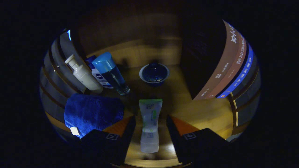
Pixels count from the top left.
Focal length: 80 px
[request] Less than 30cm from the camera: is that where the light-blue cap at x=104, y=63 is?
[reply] Yes
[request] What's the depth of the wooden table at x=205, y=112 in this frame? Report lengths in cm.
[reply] Roughly 14.5cm
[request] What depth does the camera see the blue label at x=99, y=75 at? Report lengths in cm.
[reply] Roughly 16.9cm
